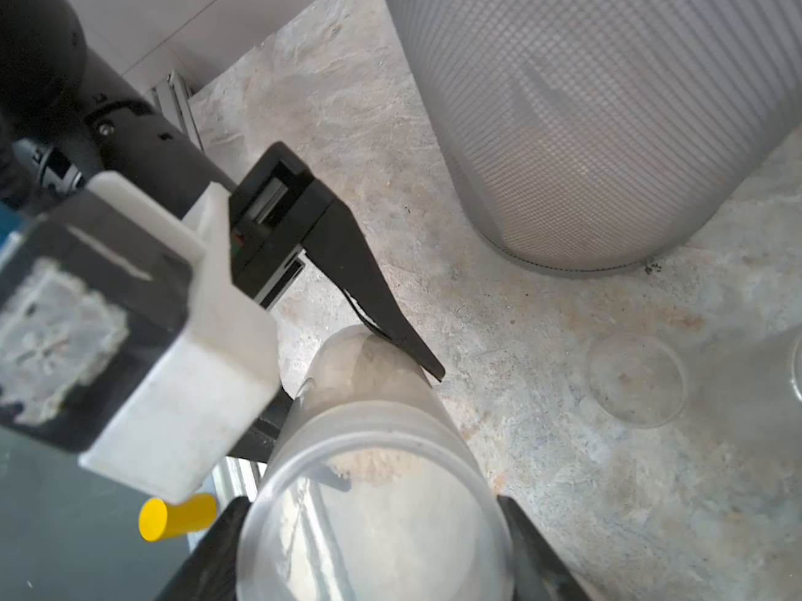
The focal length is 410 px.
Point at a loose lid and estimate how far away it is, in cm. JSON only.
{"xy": [635, 378], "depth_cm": 30.8}
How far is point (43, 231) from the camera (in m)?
0.062
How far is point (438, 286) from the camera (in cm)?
38.5
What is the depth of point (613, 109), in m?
0.171
